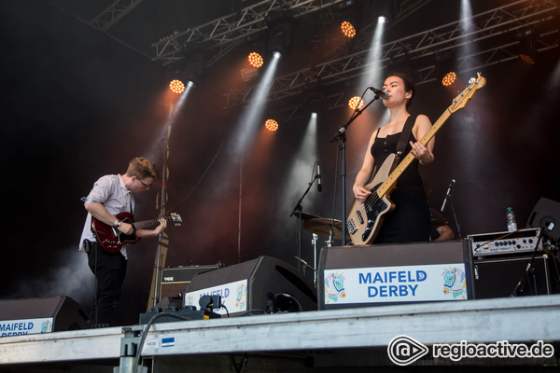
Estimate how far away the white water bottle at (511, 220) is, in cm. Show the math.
Edges: (510, 207), (512, 231)
Physical size ≈ 31.9 cm
Size in the image = sqrt((512 - 510)^2 + (231 - 207)^2) = 24 px
Focal length ≈ 480 px
Distance = focal length * physical size / size in the image = 480 * 31.9 / 24 = 638.0 cm
